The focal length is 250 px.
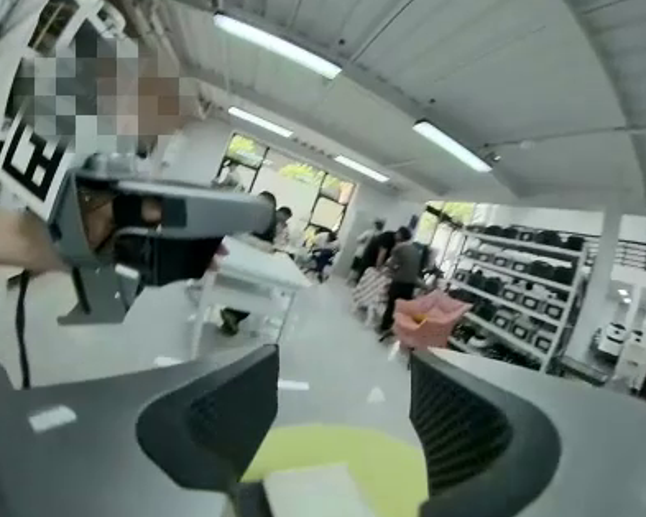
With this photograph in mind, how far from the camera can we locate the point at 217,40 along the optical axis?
227.5 centimetres

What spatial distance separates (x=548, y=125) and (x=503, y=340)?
2.74 meters

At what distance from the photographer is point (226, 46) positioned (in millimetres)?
2381

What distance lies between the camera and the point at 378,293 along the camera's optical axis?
3247 millimetres

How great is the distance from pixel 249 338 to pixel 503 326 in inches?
121.59

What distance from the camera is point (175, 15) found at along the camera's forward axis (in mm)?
1864

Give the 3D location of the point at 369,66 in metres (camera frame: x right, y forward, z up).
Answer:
(0.449, 2.060, 1.938)

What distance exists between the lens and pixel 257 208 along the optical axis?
17.0 cm

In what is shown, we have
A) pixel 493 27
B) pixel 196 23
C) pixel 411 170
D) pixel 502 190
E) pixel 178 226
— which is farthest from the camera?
pixel 411 170

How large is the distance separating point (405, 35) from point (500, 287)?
10.631 feet

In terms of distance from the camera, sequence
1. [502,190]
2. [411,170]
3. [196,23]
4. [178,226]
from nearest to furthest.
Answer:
[178,226]
[196,23]
[502,190]
[411,170]

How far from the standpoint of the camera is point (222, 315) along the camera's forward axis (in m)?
2.06

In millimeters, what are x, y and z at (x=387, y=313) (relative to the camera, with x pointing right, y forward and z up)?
(813, 3139, -720)

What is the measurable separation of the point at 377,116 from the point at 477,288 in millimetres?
2899

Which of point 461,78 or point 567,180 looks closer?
point 461,78

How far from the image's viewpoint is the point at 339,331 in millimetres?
2958

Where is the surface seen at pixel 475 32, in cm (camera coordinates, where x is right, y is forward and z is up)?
(107.7, 114.3, 157.9)

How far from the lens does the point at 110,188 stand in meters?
0.13

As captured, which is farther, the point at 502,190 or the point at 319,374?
the point at 502,190

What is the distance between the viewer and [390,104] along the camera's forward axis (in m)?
2.31

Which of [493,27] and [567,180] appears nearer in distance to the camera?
[493,27]

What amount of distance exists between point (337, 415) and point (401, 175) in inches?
165.65

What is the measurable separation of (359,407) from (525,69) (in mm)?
2899
